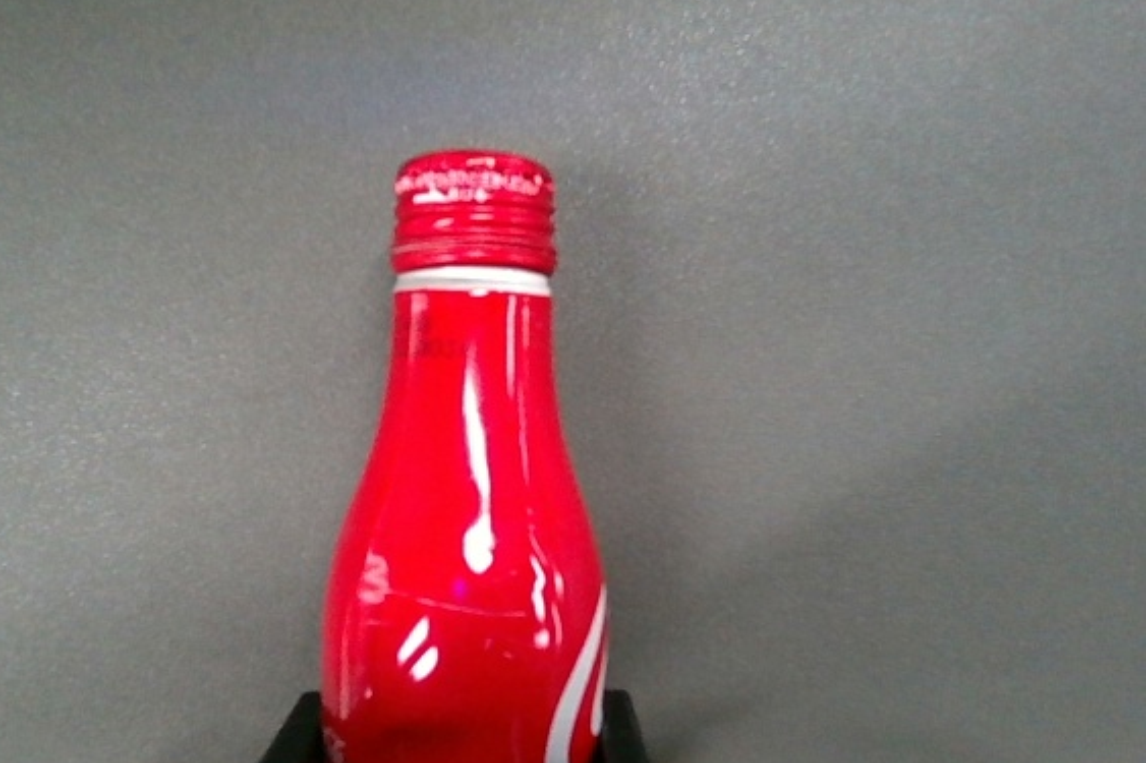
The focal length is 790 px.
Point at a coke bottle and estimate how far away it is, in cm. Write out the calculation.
Position in the image: (465, 627)
Edge pixels: (336, 549), (595, 549)
Apparent size = 595 - 336 = 259 px
Physical size ≈ 4.2 cm
Depth = focal length · physical size / apparent size = 790 · 4.2 / 259 = 12.8 cm
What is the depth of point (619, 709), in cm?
14.0
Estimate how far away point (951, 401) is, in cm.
15.9
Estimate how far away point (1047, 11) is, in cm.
15.0
